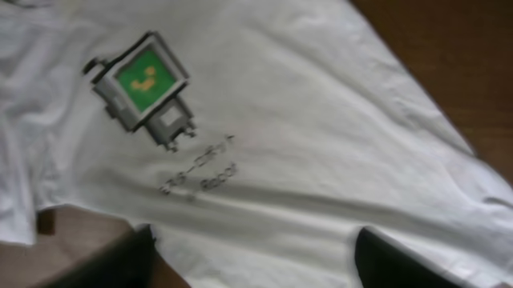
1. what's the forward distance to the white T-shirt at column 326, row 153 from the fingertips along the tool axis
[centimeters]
18.7cm
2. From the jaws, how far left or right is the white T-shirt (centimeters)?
right 7.9cm
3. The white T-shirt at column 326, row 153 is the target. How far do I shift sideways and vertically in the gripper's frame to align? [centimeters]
right 7.9cm, down 5.9cm
